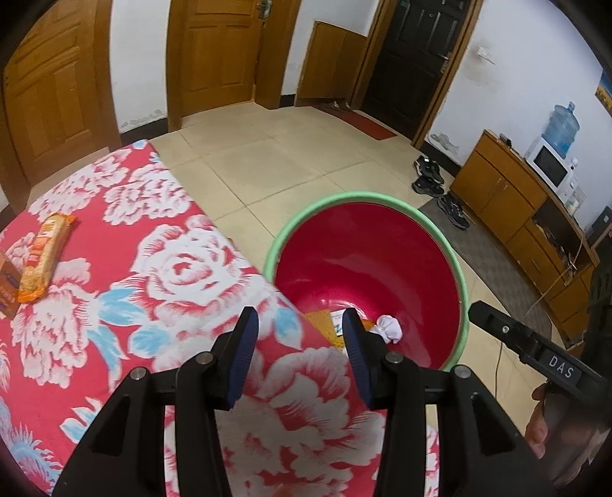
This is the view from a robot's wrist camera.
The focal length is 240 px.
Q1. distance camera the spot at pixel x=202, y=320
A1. Approximately 14 cm

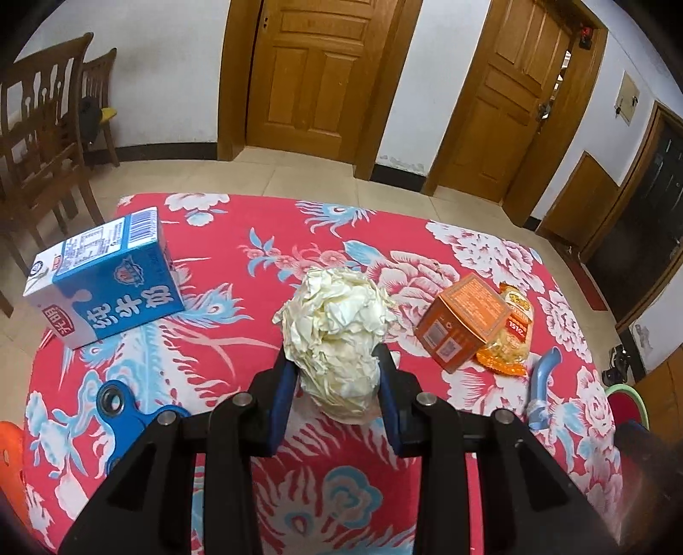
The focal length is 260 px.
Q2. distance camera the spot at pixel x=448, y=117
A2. Approximately 120 cm

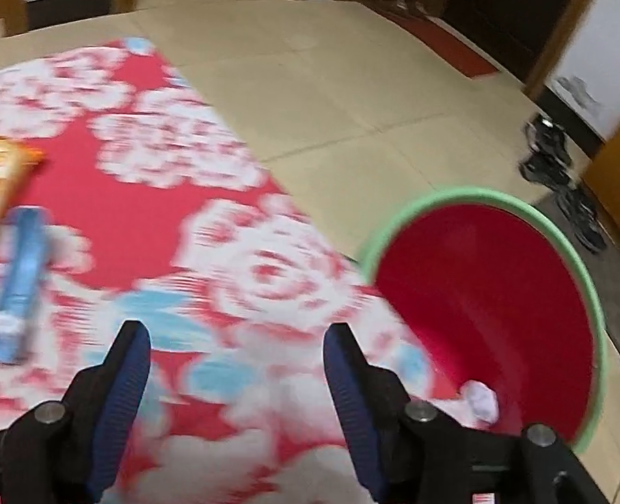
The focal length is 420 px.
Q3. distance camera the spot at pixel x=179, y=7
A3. Approximately 148 cm

